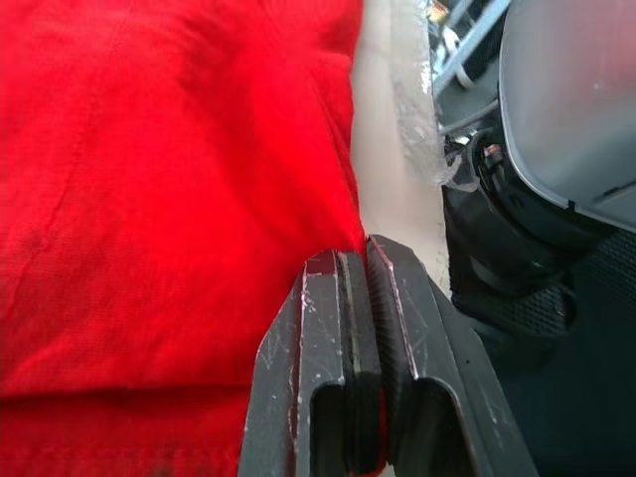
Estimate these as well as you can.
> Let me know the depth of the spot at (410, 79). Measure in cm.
17.1 cm.
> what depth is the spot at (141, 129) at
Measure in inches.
3.9 in.
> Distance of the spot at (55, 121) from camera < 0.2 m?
Yes.
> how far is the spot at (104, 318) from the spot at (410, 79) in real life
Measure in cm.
15.2 cm.
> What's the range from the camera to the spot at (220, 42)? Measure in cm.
12.4 cm.
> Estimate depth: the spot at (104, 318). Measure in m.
0.075 m.
